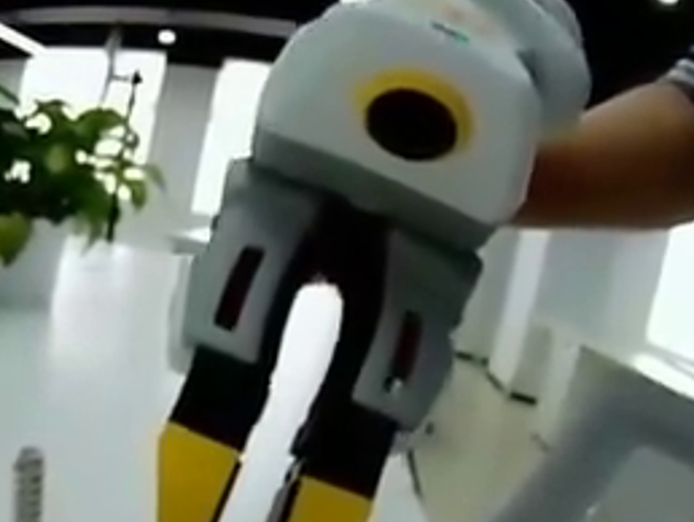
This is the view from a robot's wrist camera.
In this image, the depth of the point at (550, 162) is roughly 298 mm.
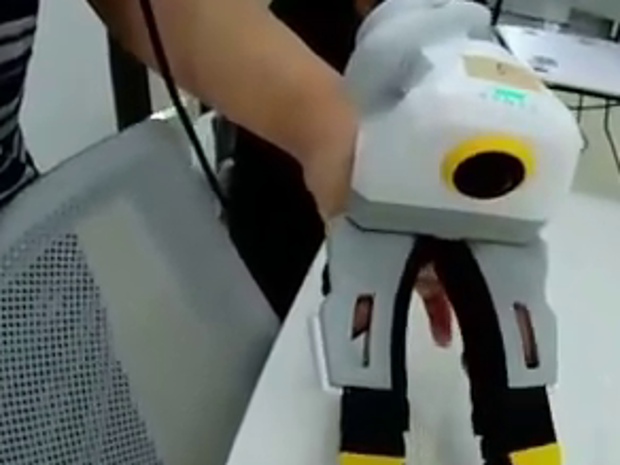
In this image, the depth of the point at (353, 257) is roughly 162 mm.
